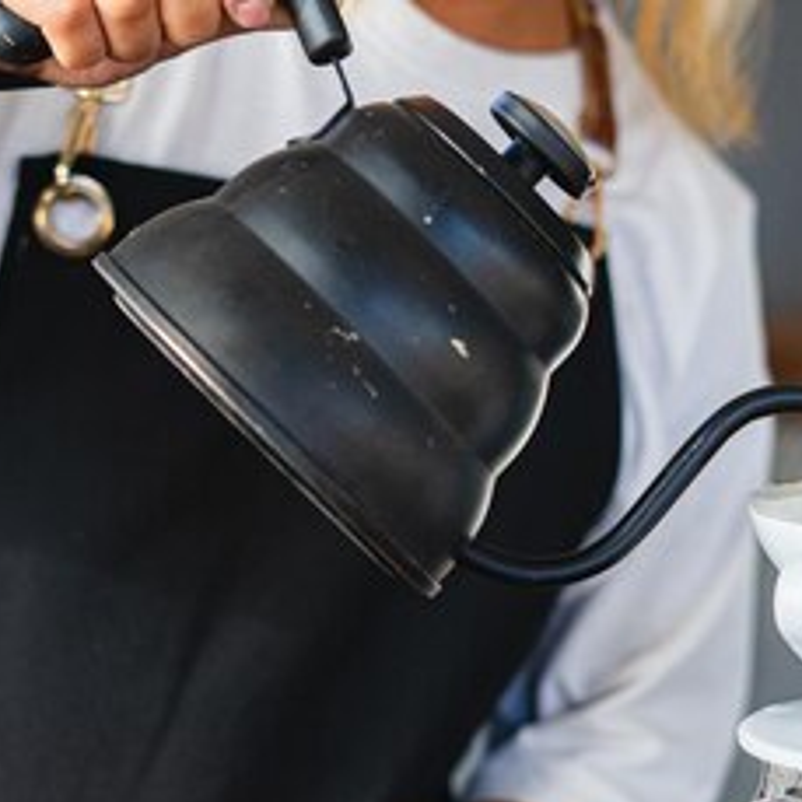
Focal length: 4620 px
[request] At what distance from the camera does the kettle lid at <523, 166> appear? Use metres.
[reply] 1.62
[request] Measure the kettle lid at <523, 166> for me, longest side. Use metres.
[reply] 0.09
